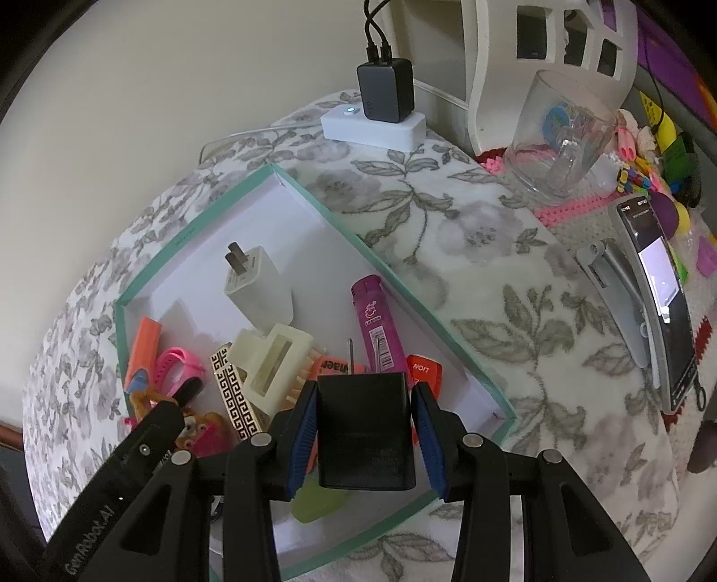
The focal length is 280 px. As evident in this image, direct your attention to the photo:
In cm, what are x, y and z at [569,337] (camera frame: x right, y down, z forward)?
(14.3, 1.5, 15.2)

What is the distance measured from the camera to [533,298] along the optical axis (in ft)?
0.552

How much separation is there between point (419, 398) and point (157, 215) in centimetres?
43.5

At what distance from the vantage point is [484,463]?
0.063 m

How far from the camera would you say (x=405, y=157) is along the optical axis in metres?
0.247

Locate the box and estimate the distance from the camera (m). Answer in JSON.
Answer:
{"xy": [427, 317], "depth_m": 0.153}

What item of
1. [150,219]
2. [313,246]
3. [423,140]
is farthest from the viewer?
[150,219]

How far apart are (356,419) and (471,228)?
17.1cm

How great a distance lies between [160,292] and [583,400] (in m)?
0.388

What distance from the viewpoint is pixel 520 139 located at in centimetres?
21.0

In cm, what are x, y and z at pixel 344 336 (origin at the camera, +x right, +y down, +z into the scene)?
(-1.2, 1.4, 18.1)

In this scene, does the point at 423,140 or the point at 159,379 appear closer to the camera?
the point at 159,379

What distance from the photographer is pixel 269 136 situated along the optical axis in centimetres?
32.0

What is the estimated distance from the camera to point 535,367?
151mm

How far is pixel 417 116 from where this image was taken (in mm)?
233

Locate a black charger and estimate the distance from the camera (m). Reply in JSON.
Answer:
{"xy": [365, 430], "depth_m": 0.100}

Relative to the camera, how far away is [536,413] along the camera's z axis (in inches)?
5.52

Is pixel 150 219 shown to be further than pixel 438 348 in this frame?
Yes

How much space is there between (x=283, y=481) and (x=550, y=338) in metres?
0.177
